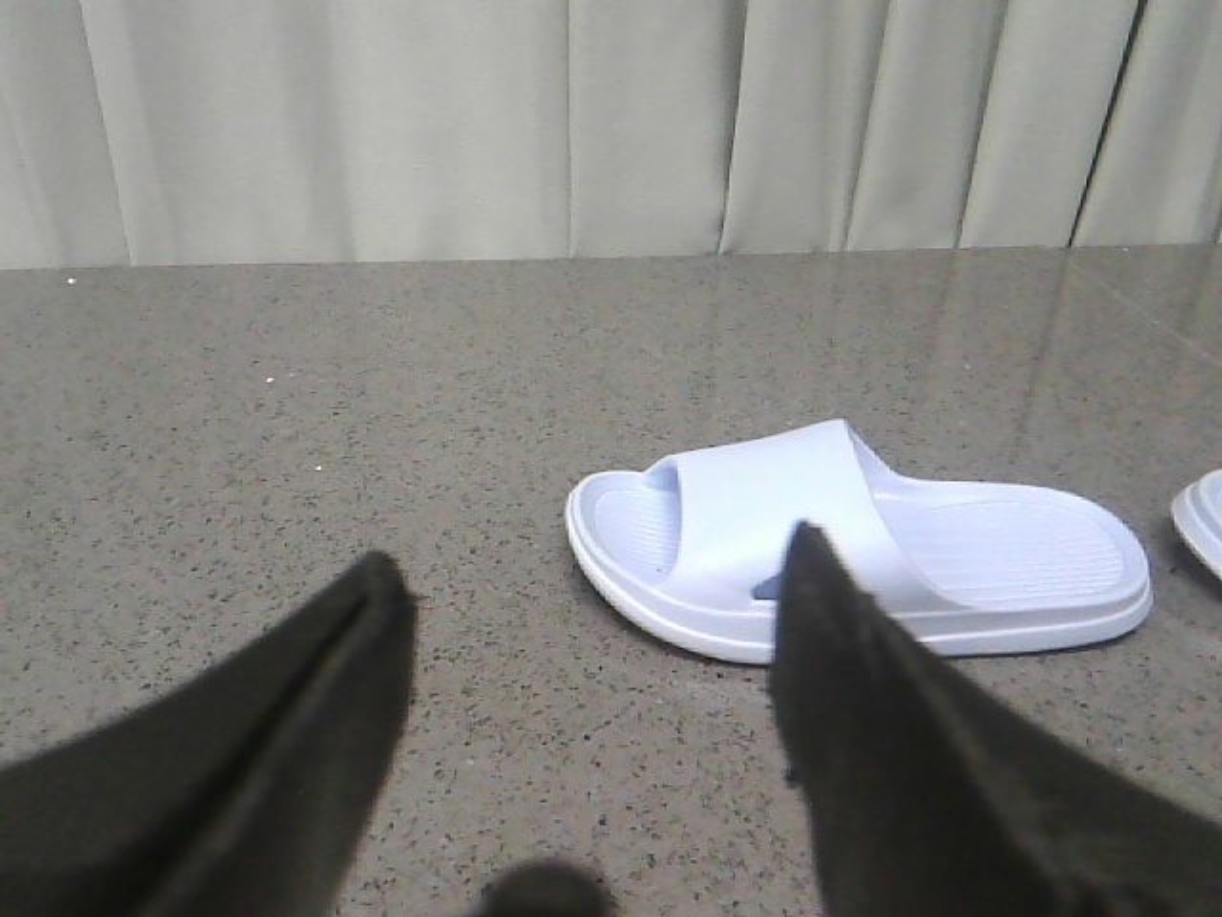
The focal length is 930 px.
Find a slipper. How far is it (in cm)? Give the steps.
Position in the image: (986, 568)
Opposite edges: (575, 552), (1128, 527)
Apparent span = sqrt((1128 - 575)^2 + (552 - 527)^2) = 554 px
True span: about 22.6 cm
Depth = focal length * true span / apparent span = 930 * 22.6 / 554 = 37.9 cm
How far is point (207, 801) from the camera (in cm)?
7.0
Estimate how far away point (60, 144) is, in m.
0.627
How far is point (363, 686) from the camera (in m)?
0.098
